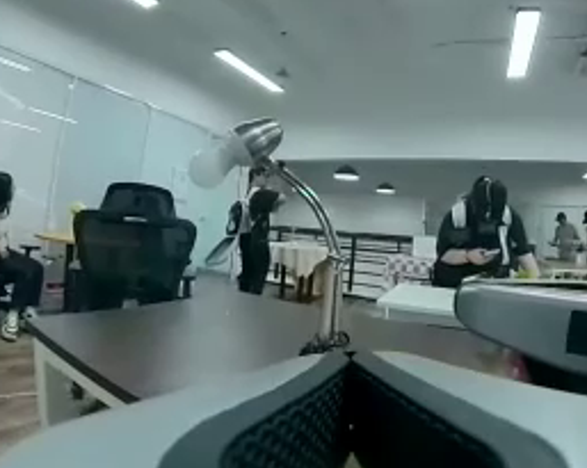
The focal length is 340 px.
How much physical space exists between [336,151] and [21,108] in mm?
4038

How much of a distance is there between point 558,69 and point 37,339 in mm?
5458

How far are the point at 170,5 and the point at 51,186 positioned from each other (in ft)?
7.943

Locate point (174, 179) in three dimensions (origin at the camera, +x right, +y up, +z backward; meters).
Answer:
(-1.555, 0.690, -4.387)

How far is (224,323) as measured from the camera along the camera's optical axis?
98.5cm

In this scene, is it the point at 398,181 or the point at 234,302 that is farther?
the point at 398,181

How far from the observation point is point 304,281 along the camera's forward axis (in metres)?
4.461

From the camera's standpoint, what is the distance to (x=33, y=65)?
2683 millimetres

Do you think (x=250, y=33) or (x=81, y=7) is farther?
(x=250, y=33)

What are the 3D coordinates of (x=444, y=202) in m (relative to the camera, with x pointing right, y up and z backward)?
(2.243, 0.451, -4.805)

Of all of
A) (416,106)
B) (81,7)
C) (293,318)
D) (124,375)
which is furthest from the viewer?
(416,106)

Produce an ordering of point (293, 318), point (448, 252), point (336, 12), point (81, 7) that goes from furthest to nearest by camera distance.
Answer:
point (336, 12) → point (81, 7) → point (448, 252) → point (293, 318)

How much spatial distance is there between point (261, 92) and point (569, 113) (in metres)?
4.691

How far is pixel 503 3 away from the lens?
2.699 m

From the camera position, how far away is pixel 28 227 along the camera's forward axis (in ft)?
9.813

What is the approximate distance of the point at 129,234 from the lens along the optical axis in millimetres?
1426

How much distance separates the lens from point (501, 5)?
2739mm

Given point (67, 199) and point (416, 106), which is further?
point (416, 106)

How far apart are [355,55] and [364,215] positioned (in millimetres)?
2504

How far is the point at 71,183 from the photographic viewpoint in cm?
329.6

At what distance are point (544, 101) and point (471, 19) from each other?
5.259 ft

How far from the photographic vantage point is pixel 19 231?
115.17 inches

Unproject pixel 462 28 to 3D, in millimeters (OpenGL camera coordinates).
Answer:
(1967, 2418, -3309)
